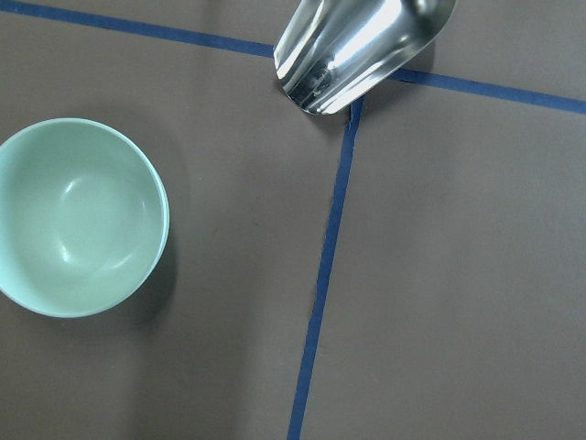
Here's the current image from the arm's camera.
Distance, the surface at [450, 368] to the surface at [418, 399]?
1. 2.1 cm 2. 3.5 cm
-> 2. 3.5 cm
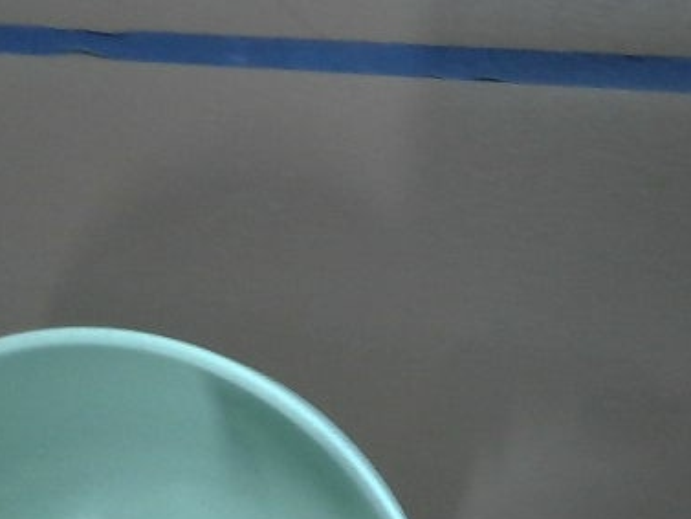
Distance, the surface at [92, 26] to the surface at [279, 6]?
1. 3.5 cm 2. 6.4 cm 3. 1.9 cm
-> 2. 6.4 cm
